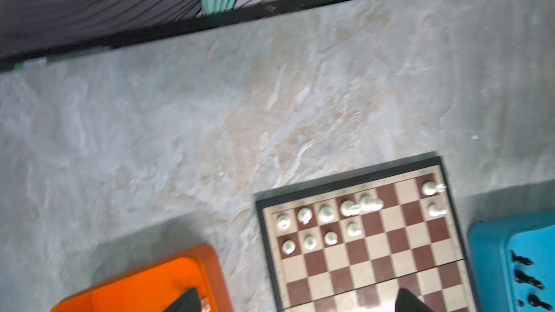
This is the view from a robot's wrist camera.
Coming at the white pawn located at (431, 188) from the side nearest the gripper: is that from the right or left in the image?

left

To put the white pawn at the image centre by turning the camera, should the camera turn left or right?

right

